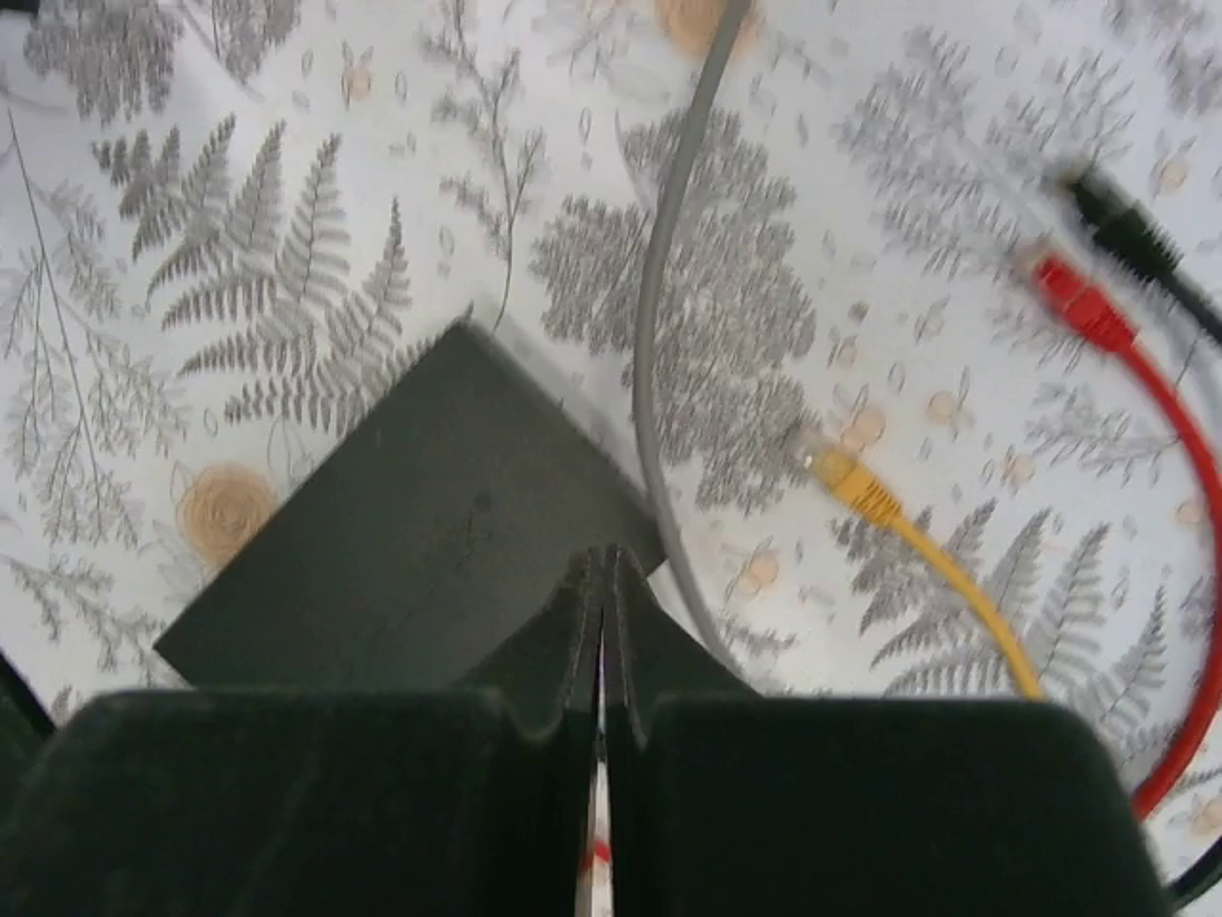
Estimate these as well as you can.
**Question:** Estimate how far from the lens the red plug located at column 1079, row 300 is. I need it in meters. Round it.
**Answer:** 0.23 m.

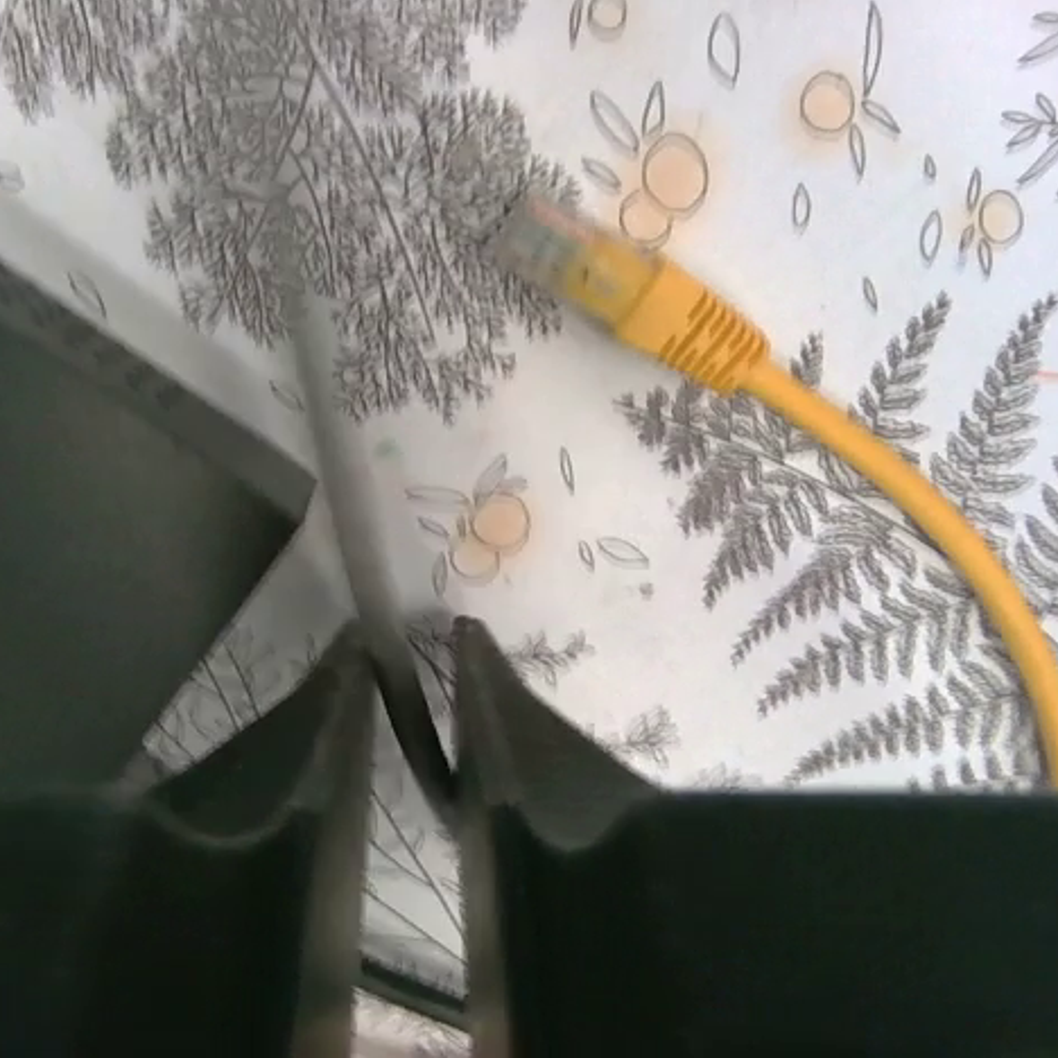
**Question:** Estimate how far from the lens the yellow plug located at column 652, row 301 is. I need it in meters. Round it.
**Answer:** 0.13 m.

